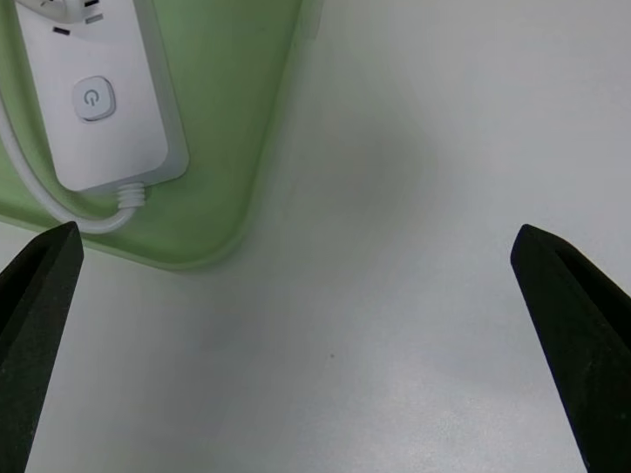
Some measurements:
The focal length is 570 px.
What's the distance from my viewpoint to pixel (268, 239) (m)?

0.245 meters

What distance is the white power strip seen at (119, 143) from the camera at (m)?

0.216 meters

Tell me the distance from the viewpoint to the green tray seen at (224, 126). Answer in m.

0.244 meters

